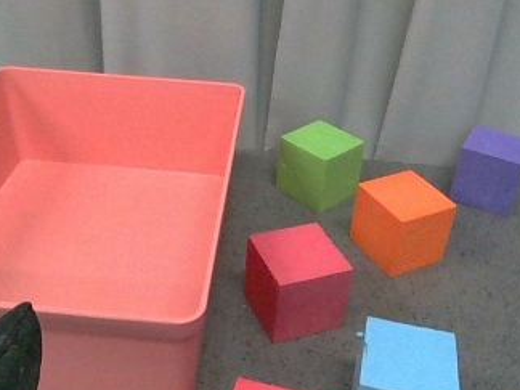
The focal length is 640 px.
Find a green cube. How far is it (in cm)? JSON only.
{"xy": [321, 154], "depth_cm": 61.8}
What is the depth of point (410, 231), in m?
0.536
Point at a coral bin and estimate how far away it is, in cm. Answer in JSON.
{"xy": [69, 193], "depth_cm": 63.9}
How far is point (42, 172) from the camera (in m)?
0.672
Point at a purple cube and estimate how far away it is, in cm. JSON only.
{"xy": [496, 154], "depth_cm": 62.9}
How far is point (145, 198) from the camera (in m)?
0.640
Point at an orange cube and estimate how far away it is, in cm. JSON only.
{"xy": [403, 219], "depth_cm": 52.9}
